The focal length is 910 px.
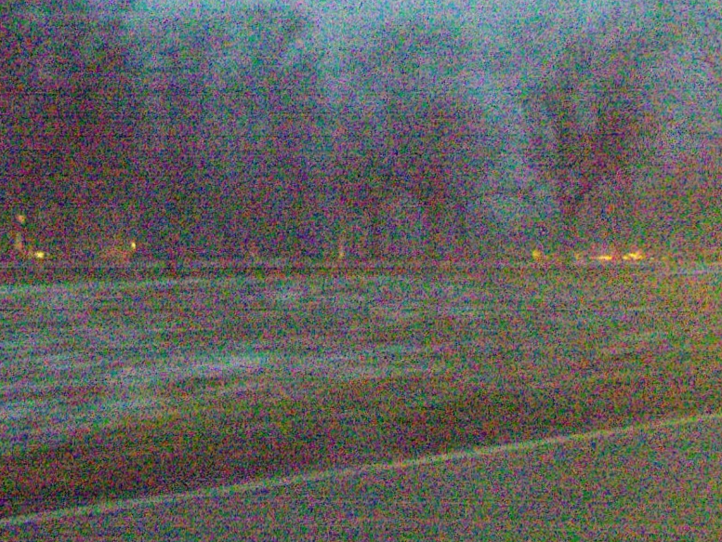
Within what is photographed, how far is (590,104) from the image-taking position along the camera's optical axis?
83.3 feet

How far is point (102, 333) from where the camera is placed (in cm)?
1077

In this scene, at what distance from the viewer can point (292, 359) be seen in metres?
8.95

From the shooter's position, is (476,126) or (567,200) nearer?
(476,126)

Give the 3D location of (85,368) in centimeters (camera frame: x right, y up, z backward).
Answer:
(-254, -87, -819)

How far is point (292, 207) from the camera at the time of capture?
1297 inches

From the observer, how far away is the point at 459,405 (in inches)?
298

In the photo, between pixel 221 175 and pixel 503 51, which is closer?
pixel 503 51

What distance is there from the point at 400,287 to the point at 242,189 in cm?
2114

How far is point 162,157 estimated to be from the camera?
2945 centimetres

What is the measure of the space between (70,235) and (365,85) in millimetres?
13214

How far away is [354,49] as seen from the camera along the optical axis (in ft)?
100

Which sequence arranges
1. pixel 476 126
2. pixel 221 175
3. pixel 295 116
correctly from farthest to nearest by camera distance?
pixel 221 175 > pixel 295 116 > pixel 476 126

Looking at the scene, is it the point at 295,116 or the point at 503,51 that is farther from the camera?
the point at 295,116

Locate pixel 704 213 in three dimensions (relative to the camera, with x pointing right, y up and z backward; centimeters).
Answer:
(1789, 299, -5134)

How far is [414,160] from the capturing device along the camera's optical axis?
106ft

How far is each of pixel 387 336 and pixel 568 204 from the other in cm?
2252

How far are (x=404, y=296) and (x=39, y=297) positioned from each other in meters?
6.07

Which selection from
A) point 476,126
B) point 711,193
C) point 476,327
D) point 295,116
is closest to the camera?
point 476,327

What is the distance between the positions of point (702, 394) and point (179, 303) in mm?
7564

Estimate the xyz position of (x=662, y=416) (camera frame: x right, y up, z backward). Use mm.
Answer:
(2376, -1115, -7798)

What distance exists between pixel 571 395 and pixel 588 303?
7622 millimetres

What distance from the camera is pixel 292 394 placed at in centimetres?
746
